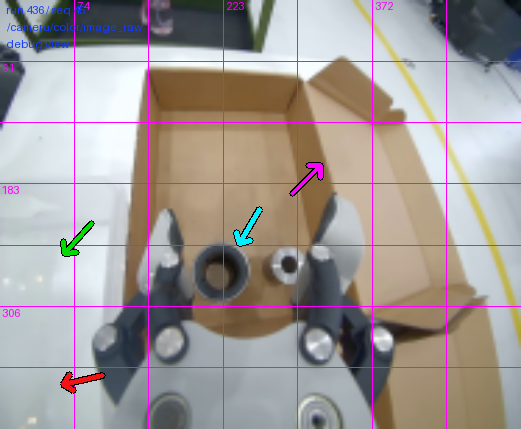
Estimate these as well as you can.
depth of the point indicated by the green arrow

roughly 0.216 m

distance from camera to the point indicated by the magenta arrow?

roughly 0.250 m

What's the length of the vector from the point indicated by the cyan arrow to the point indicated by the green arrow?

roughly 0.206 m

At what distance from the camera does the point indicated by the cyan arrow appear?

roughly 0.257 m

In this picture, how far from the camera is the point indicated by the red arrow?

roughly 0.180 m

